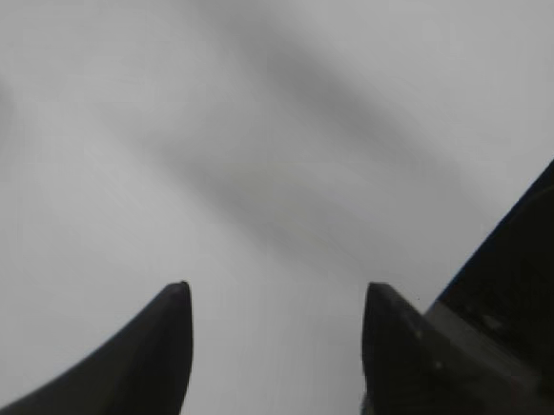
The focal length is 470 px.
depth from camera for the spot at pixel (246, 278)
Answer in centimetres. 27.1 cm
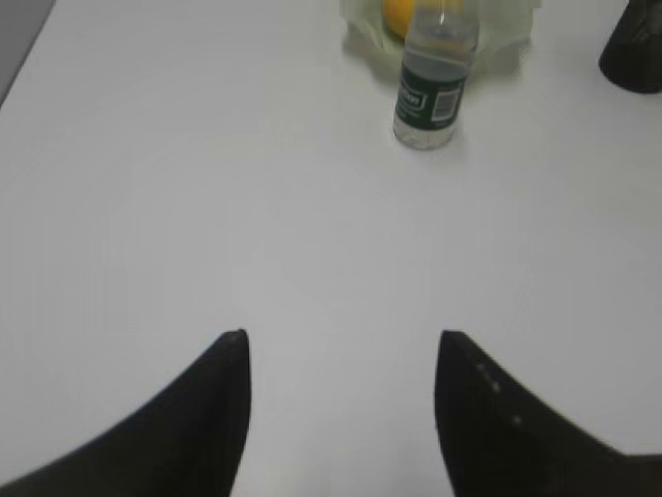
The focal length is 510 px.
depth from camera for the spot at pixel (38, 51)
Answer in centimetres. 54.9 cm
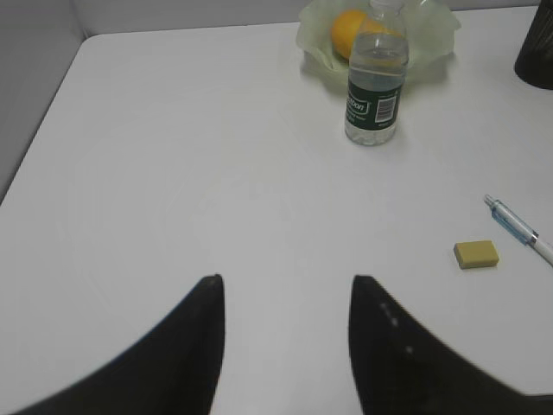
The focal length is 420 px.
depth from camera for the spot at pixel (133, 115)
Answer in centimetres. 54.9 cm
